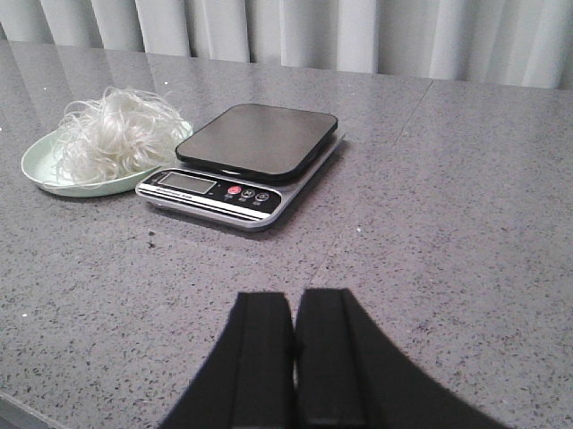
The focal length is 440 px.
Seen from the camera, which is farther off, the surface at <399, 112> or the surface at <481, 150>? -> surface at <399, 112>
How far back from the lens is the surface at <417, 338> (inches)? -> 11.2
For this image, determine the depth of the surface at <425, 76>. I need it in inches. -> 27.4
